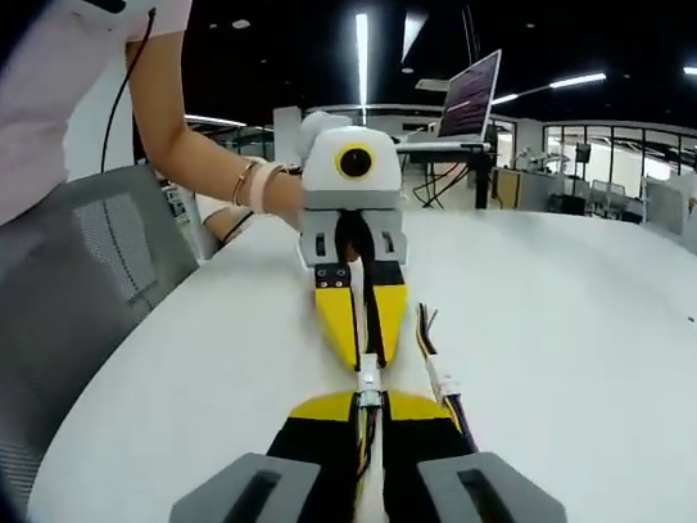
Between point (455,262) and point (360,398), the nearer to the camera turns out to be point (360,398).
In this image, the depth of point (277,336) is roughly 7.3 in.
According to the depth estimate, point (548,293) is 8.3 in from the camera.
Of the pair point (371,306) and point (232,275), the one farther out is point (232,275).
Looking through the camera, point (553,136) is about 171.3 in away.
